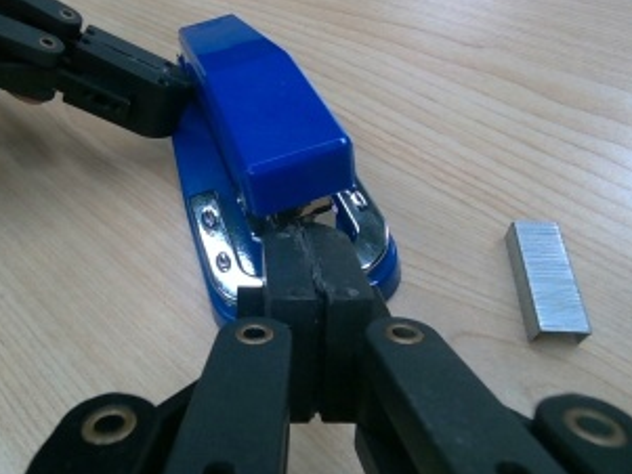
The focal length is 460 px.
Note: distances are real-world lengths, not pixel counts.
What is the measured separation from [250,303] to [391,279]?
58 millimetres

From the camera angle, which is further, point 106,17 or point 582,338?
point 106,17

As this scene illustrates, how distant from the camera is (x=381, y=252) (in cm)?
12.9

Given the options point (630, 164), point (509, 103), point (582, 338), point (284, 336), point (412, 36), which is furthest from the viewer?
point (412, 36)

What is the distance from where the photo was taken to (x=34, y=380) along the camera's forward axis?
0.124m

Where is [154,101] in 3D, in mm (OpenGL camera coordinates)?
(-56, 47, -152)

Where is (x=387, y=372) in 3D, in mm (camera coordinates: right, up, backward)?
(10, -19, -66)

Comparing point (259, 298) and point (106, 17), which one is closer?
point (259, 298)

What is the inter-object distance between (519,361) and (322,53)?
0.155 metres

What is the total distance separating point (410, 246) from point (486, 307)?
0.093 feet

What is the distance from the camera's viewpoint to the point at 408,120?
0.183 m

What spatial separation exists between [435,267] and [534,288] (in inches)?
1.05

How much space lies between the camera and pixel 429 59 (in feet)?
0.674

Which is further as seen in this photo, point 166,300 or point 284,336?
point 166,300

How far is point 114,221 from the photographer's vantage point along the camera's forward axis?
158 millimetres

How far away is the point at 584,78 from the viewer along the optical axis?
192 millimetres

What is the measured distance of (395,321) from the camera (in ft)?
0.250

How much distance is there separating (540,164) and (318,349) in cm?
12.4

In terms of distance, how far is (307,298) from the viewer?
0.254ft

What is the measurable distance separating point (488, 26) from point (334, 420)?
0.663 ft

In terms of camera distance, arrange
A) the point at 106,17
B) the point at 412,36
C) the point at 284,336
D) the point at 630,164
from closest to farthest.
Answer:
1. the point at 284,336
2. the point at 630,164
3. the point at 412,36
4. the point at 106,17

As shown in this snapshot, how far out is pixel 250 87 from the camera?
94 mm

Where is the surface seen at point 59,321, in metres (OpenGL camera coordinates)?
(-0.081, -0.027, -0.135)
